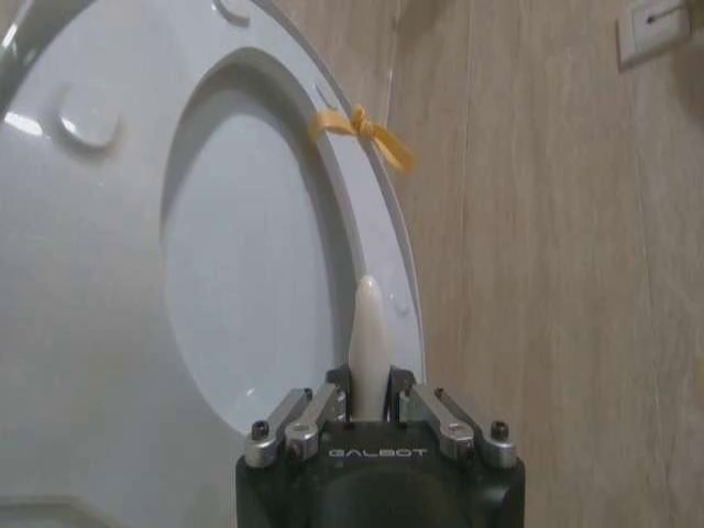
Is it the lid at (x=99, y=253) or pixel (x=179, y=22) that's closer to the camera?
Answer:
Looks like the lid at (x=99, y=253).
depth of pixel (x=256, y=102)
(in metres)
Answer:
0.413 m or so.
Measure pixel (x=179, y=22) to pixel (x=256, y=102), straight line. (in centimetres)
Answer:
10.6 cm or so.
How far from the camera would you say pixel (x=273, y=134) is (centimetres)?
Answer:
Its depth is about 42.8 cm.
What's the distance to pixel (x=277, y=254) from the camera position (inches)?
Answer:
It's about 15.1 in away.
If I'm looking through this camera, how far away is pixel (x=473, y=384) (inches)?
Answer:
Roughly 26.4 in.
